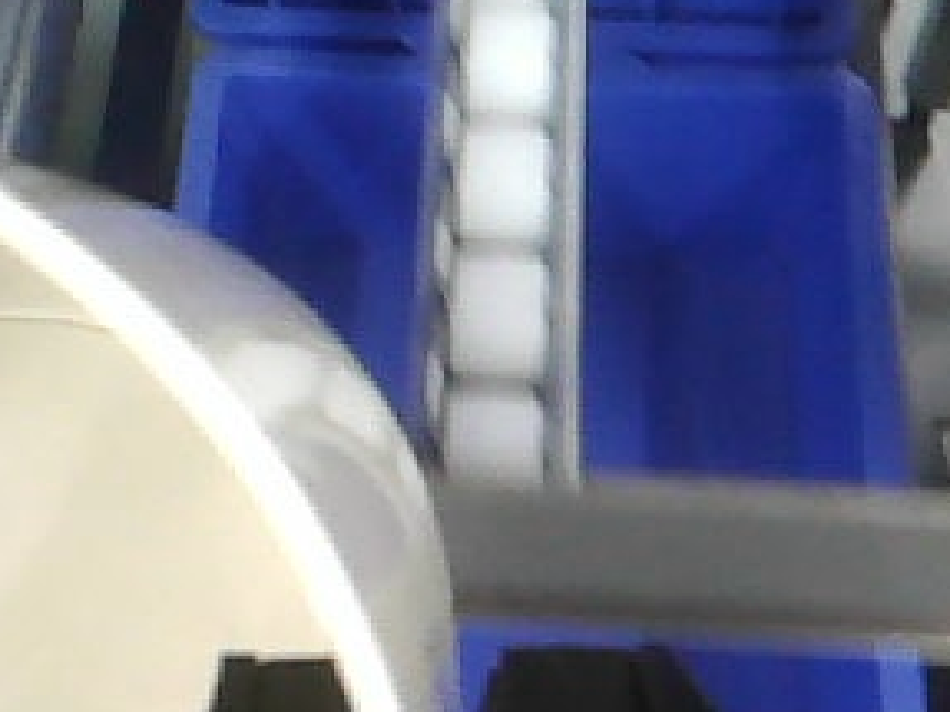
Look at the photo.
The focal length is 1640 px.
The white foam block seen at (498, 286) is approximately 0.9 inches in width.
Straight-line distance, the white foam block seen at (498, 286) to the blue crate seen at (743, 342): 20.9 inches.
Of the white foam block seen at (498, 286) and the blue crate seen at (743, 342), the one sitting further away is the blue crate.
